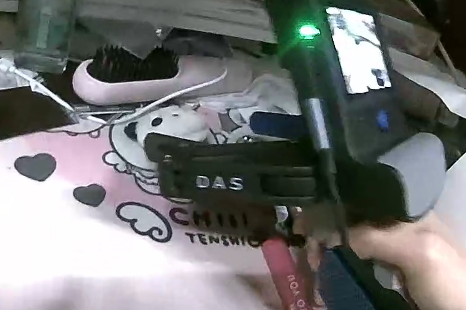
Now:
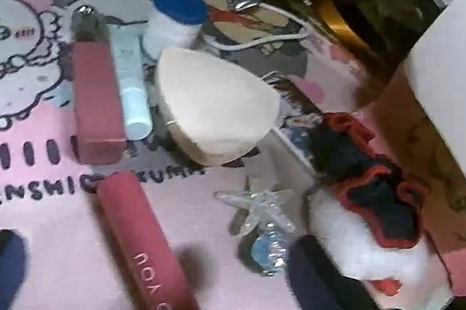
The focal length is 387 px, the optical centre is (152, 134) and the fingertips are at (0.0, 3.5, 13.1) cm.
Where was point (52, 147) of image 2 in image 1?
[232, 218]
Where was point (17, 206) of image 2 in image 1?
[215, 247]
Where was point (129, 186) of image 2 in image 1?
[279, 246]
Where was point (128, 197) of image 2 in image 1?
[278, 252]
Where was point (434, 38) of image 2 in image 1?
[451, 178]
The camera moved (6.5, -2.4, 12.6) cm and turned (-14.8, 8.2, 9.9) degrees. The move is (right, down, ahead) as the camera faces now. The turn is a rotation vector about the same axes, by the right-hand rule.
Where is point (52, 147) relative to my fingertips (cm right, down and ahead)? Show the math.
Same point in image 1: (232, 218)
Lens distortion: small
Corrected for the turn = (232, 218) rotated by (14.8, -8.2, -9.9) degrees = (179, 107)
Parallax in x = 179 − 52 = 127 px
Pixels from centre = 179 − 152 = 27 px
Depth = (focal length × move right − pixels from centre × move ahead) / parallax = (387 × 6.5 − 27 × 12.6) / 127 = (2515.5 − 340.2) / 127 = 2175.3 / 127 = 17.1 cm
Right of the camera = (x − centre x) × depth / focal length = (52 − 152) × 17.1 / 387 = -4.4 cm
Down from the camera = (y − centre y) × depth / focal length = (147 − 134) × 17.1 / 387 = 0.6 cm
From the fingertips = (right, down, depth) − fingertips = (-4.4, 0.6, 17.1) − (0.0, 3.5, 13.1) = (-4.4, -2.9, 4.0) cm
Is that point where the fingertips would close? no
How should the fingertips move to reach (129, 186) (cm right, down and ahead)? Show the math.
Same point in image 1: (279, 246)
Lens distortion: too large to triangulate
Depth by eye ≈ 14.4 cm
Right of the camera = (x − centre x) × depth / focal length = (129 − 152) × 14.4 / 387 = -0.9 cm
Down from the camera = (y − centre y) × depth / focal length = (186 − 134) × 14.4 / 387 = 1.9 cm
From the fingertips = (right, down, depth) − fingertips = (-0.9, 1.9, 14.4) − (0.0, 3.5, 13.1) = (-0.9, -1.6, 1.3) cm
Is that point where the fingertips would close? no
